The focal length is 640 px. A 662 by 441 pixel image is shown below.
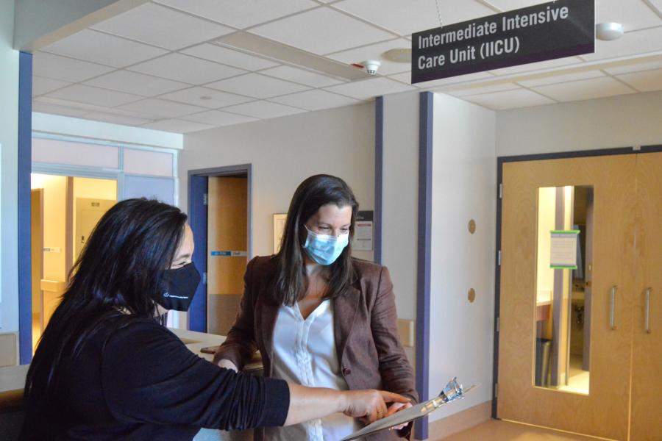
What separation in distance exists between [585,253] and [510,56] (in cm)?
287

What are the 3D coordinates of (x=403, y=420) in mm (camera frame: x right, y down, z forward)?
(149, 412, 1322)

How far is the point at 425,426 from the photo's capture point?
4547 mm

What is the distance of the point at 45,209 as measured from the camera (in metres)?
6.89

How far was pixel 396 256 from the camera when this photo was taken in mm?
4742

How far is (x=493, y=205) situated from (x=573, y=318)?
108 cm

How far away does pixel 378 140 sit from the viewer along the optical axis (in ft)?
16.0

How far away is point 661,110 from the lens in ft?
14.5

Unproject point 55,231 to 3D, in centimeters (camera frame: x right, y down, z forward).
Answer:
(-293, 11, 683)

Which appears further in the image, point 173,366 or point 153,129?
point 153,129

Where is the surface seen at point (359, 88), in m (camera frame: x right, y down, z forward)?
(0.20, -0.95, 4.60)

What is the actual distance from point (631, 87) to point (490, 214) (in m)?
1.43

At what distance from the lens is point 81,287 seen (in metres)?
1.17

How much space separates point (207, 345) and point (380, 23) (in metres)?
1.80

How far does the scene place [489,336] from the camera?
5.21m

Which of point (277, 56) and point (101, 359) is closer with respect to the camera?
point (101, 359)

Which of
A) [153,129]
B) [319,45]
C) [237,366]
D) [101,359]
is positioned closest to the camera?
[101,359]

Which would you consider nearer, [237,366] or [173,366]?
[173,366]

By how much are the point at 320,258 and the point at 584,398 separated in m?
3.65

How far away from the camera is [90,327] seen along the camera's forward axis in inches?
43.0

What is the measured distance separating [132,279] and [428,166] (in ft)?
11.8

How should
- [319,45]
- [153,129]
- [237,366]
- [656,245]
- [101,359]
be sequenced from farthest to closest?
[153,129], [656,245], [319,45], [237,366], [101,359]

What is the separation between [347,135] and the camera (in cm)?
530
